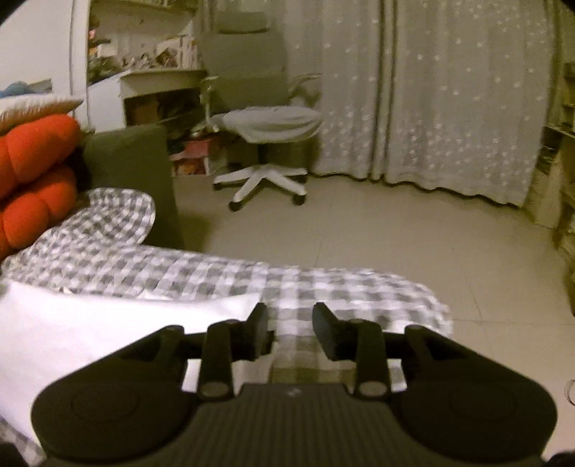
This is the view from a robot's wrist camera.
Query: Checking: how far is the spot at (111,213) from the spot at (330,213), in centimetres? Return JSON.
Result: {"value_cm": 104.4}
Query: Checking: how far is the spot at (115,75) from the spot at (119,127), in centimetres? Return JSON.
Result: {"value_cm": 24.4}
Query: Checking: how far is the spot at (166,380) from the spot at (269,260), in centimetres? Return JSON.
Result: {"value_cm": 95.5}
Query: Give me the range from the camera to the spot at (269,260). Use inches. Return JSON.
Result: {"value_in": 39.7}
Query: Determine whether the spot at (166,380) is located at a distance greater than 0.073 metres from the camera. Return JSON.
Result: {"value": false}
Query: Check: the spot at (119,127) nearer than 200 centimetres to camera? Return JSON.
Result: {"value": true}
